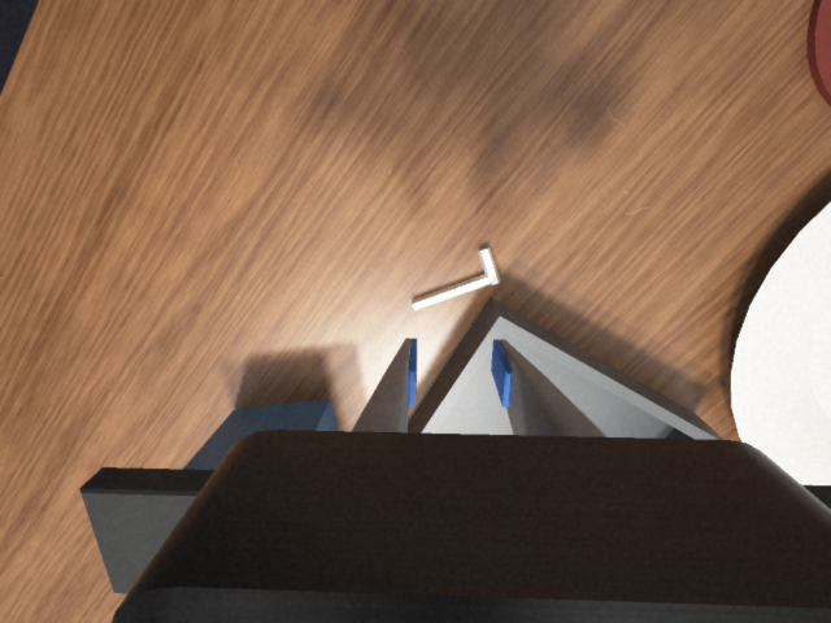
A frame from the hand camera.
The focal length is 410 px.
Tell me whether the jaws would still fall short of the hex key once pushed 1 inch along their axis. Reply YES or NO. YES
gripper pushed 1.3 inches where it points... still short of the point at x=553, y=293? Reply YES or NO. YES
How deep is the point at x=7, y=377 relative to the fingertips, in the gripper's pointing direction? About 3.1 inches
how far in front of the tool tip is the point at x=57, y=221, along the approach About 3.2 inches
For the fingers to point straight at the hex key, how much horizontal and vertical travel is needed? 0.4 inches to the right / 0.2 inches up
Find the gripper displacement, left-right and up-down in the camera view, that aligns it with the point at x=7, y=377. 10.2 inches to the left / 2.2 inches down
Please report the left/right offset of the point at x=57, y=221 from the gripper. 8.0 inches to the left
